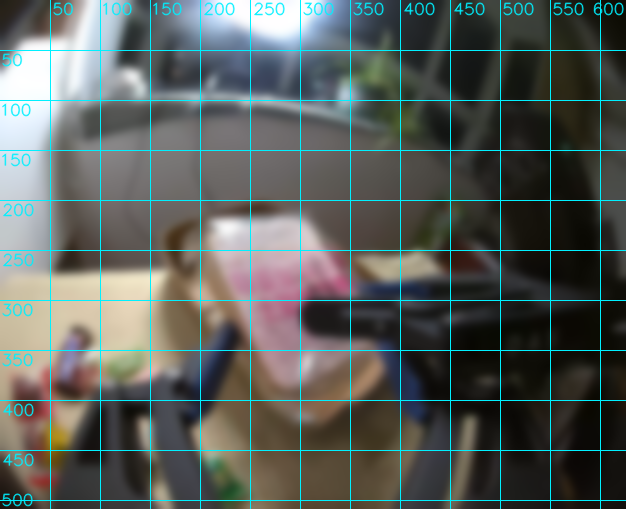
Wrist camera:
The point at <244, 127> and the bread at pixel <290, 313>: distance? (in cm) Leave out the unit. 48.7
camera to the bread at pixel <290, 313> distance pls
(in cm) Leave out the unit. 11.3
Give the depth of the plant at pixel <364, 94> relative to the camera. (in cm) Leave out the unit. 51.7
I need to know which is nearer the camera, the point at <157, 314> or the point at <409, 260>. point at <157, 314>
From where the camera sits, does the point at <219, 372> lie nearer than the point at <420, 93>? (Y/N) Y
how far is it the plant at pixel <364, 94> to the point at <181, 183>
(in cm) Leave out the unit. 51.8
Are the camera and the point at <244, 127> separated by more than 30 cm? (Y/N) Y
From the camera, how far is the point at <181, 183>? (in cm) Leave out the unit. 48.3
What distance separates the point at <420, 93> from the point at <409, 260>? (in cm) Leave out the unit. 144.5
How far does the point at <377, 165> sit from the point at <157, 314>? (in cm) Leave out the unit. 64.2
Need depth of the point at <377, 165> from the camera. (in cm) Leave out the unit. 63.4
